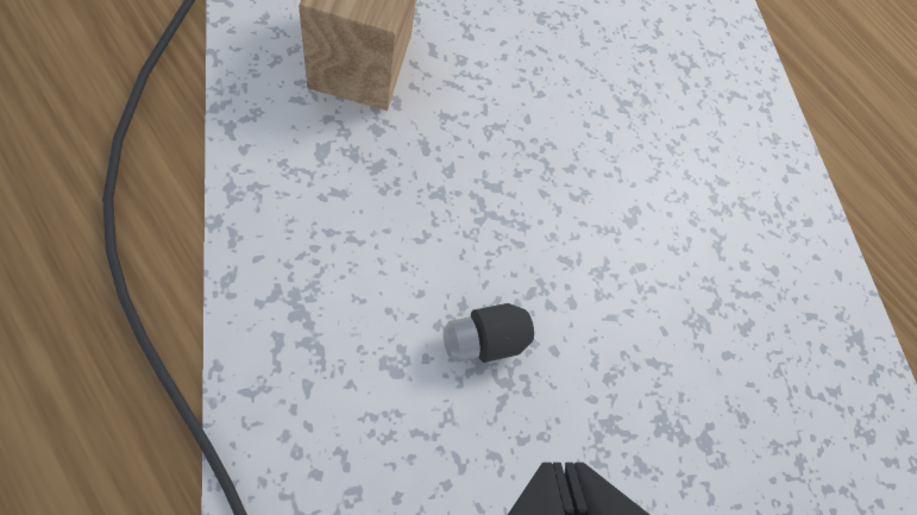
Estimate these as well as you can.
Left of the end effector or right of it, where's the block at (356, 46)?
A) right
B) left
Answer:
B)
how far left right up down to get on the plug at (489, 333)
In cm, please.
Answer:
left 1.6 centimetres / up 0.5 centimetres
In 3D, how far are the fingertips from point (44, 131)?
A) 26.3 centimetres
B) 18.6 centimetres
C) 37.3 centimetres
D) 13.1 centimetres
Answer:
A)
